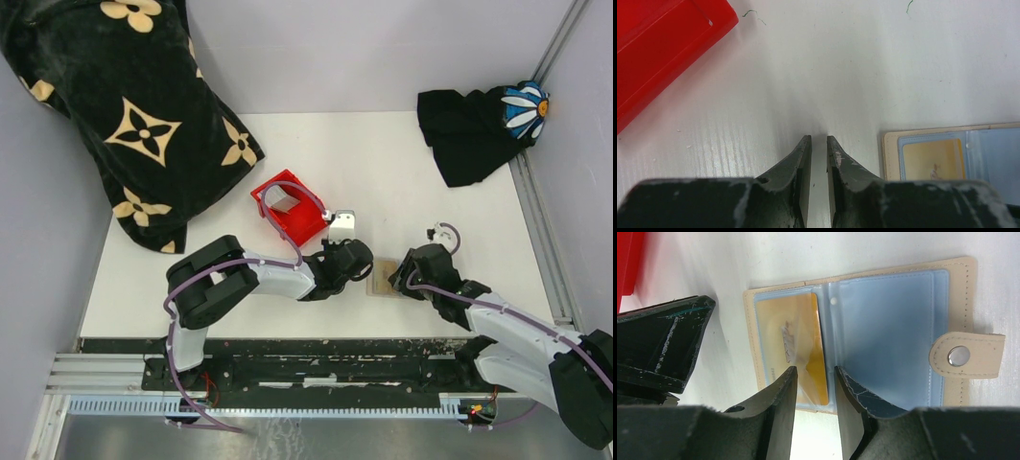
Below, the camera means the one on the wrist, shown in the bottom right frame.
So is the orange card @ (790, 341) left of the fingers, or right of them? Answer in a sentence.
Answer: To grasp the orange card @ (790, 341), the jaws have to slide left.
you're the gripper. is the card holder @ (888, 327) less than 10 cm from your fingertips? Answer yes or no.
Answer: yes
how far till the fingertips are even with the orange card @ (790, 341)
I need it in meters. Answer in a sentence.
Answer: In the gripper's forward direction, the gap from the tips to the orange card @ (790, 341) measures 0.024 m.
